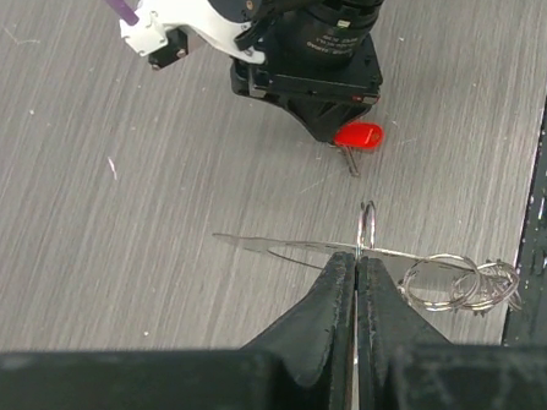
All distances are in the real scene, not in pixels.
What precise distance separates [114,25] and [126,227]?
216mm

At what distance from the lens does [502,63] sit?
409 mm

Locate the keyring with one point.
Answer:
(455, 279)

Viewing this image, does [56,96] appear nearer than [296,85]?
No

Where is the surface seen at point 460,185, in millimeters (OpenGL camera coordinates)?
(148, 15, -401)

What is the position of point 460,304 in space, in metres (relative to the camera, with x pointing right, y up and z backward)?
(0.138, -0.074, -0.375)

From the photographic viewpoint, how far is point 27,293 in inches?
20.96

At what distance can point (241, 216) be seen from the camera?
0.467 m

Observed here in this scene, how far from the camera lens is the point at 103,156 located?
537 millimetres

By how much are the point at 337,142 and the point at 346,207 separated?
0.054 meters

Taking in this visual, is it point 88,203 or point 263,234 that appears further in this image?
point 88,203

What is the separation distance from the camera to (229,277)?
45.8 cm

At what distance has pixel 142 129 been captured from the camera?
1.729 ft

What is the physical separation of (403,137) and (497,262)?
5.01 inches

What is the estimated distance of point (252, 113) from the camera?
486mm

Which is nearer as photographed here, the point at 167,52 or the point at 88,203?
the point at 167,52

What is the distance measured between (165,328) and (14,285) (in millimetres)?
168

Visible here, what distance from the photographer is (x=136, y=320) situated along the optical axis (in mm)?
482
